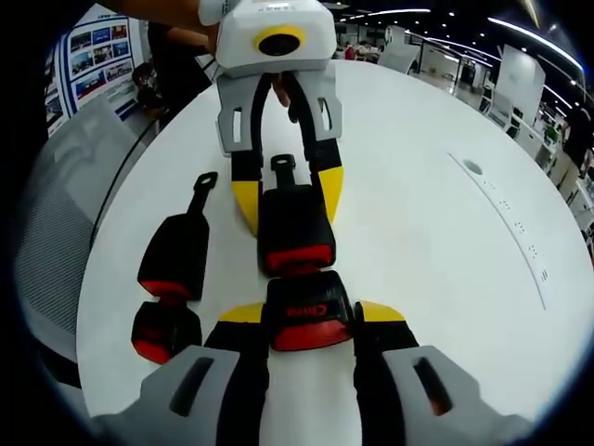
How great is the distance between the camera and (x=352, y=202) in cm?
18.4

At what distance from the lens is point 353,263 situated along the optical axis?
143 mm

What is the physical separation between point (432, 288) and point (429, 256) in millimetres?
29

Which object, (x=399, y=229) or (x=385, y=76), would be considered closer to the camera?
(x=399, y=229)

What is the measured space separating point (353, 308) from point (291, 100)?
0.16 meters

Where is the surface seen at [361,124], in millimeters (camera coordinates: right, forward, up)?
(101, 303, 161)

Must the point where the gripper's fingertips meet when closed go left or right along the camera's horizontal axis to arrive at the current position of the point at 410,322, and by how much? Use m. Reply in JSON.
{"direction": "right", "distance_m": 0.072}

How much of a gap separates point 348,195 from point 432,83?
19.034ft

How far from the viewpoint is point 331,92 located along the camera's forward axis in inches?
4.97

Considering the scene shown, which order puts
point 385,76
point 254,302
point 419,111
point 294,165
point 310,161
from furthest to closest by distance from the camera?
1. point 385,76
2. point 419,111
3. point 294,165
4. point 310,161
5. point 254,302

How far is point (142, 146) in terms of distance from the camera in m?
0.31

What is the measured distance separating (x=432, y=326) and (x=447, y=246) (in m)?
0.08

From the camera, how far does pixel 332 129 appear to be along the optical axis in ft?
0.45

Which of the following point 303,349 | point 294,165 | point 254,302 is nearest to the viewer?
point 303,349

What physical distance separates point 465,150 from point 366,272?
347 mm

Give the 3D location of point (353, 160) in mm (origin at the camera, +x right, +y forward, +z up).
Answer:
(62, 231, 72)

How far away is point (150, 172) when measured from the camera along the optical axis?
0.25m

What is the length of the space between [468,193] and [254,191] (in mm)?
258

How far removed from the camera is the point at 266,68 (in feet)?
0.33

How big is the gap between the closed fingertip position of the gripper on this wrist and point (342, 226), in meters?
0.07

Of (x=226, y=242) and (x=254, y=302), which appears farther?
(x=226, y=242)

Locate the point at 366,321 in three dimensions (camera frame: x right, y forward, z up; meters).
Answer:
(0.031, 0.083, -0.050)

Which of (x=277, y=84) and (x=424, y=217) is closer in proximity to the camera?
(x=277, y=84)

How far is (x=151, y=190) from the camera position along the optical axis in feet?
0.71

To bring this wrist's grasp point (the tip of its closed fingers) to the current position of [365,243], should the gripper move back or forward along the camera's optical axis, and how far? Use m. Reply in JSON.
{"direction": "forward", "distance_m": 0.029}

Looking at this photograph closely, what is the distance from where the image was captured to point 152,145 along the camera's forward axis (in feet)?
1.07

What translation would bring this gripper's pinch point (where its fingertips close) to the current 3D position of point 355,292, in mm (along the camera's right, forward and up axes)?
(33, 3, 10)
